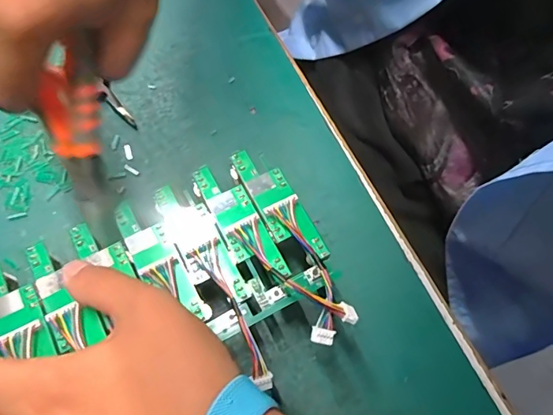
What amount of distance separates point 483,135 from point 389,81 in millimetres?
85

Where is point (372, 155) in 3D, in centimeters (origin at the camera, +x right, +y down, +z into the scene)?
(7.9, -4.2, 36.0)

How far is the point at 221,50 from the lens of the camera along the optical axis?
349 mm

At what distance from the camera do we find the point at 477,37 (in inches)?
10.53

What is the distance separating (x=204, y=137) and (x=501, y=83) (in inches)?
7.74

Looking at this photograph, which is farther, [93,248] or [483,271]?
[483,271]

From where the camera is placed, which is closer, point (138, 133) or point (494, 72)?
point (494, 72)

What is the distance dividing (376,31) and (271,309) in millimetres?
229

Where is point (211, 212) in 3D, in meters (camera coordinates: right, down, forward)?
(-0.038, 0.003, 0.257)

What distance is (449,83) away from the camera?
30.7 cm

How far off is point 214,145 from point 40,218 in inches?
5.03

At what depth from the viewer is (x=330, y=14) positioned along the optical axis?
377mm

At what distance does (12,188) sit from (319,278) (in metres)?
0.220

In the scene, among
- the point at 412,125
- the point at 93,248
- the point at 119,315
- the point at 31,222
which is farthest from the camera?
the point at 412,125

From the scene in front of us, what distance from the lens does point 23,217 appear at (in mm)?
295

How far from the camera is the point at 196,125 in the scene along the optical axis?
32.5cm

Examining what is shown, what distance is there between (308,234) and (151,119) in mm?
155

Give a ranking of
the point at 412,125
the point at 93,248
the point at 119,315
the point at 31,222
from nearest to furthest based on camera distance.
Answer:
the point at 119,315 < the point at 93,248 < the point at 31,222 < the point at 412,125

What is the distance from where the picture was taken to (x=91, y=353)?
193 mm

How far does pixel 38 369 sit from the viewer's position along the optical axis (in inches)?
7.45

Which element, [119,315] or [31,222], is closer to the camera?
[119,315]

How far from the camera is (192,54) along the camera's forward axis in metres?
0.344

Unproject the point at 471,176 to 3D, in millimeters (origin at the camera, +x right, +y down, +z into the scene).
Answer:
(134, -21, 301)
